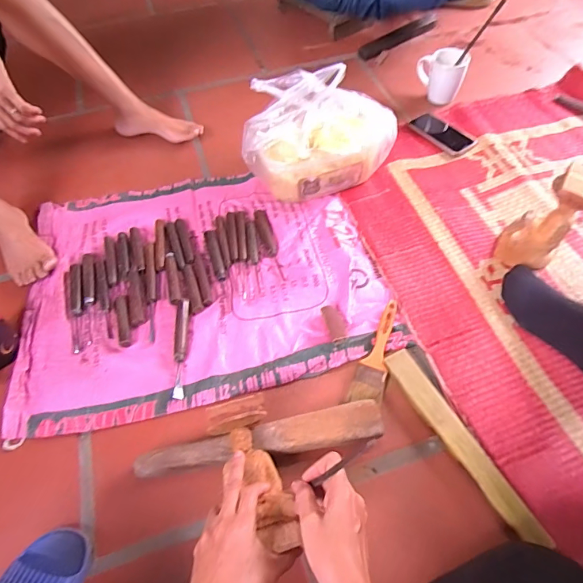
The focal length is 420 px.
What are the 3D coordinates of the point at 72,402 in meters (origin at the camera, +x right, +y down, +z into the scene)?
(-0.324, 0.163, 0.613)

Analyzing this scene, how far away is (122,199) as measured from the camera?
837 mm

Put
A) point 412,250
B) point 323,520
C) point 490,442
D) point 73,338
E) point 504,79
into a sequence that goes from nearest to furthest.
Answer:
1. point 323,520
2. point 490,442
3. point 73,338
4. point 412,250
5. point 504,79

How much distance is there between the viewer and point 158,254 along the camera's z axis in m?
0.768

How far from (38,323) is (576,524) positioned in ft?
2.684

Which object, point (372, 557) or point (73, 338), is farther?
point (73, 338)

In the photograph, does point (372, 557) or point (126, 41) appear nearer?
point (372, 557)

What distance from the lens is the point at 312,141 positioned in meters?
0.803

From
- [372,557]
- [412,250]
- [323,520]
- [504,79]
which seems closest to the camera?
[323,520]

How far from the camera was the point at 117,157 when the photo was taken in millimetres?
936

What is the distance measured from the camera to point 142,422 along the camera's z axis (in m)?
0.602

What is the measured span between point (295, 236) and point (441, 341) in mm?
317

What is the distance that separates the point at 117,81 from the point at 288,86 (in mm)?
401

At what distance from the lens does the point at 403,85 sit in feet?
3.610

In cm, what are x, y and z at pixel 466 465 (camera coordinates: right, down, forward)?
(22.5, 22.3, 55.4)

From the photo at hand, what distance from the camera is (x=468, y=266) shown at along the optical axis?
74.4 centimetres

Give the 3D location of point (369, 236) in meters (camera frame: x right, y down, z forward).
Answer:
(0.147, -0.105, 0.788)

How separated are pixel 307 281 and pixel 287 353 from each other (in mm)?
138

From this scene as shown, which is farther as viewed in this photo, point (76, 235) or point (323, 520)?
point (76, 235)

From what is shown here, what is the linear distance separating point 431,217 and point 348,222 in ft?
0.526

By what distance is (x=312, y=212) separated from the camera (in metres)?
0.827

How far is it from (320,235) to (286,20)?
938 mm

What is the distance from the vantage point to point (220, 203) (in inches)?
33.48
